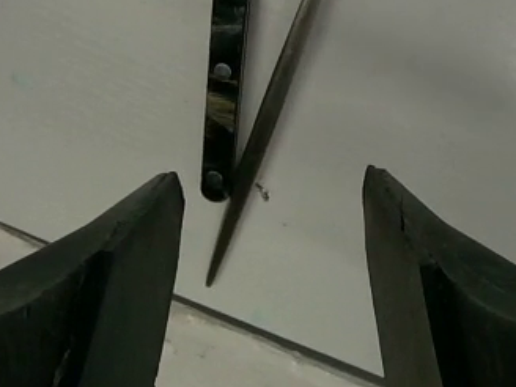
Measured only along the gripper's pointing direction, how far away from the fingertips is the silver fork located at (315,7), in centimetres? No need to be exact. approximately 8 cm
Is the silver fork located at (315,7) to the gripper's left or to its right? right
